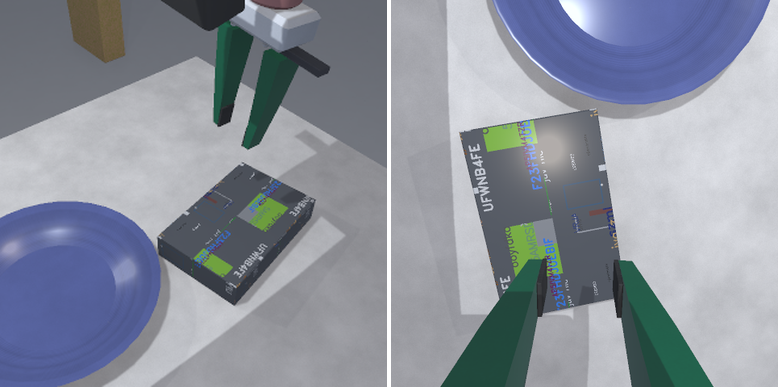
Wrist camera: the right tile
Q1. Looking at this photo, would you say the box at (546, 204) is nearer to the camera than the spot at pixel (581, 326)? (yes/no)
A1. Yes

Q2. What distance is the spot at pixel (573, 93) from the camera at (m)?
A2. Maybe 0.264 meters.

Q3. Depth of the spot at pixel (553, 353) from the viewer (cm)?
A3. Around 30.6 centimeters.

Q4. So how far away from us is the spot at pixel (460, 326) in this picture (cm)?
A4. 29.2 centimeters from the camera.

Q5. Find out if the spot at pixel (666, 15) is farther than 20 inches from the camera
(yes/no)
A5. No

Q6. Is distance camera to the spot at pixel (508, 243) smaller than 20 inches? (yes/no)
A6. Yes

